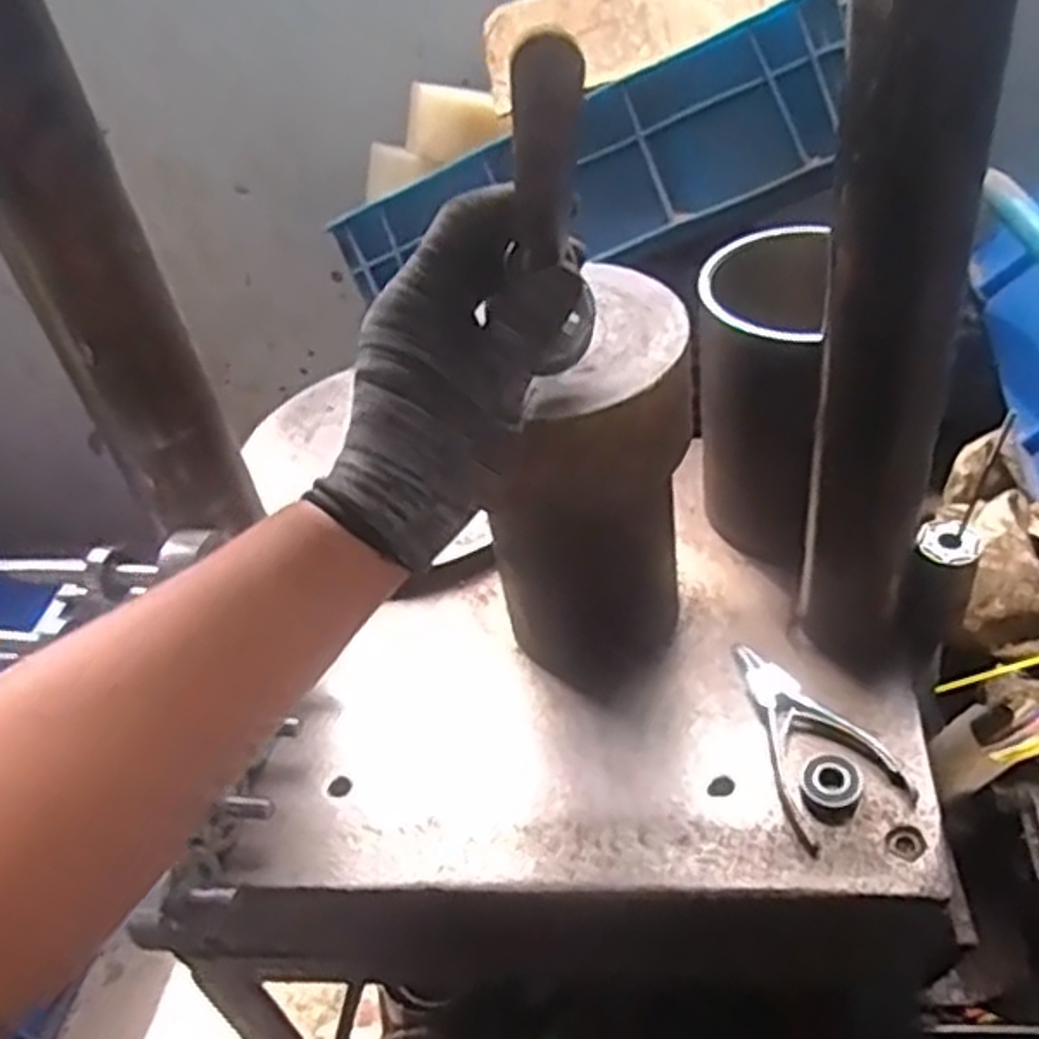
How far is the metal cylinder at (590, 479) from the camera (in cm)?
58.8
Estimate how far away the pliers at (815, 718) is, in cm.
58.6
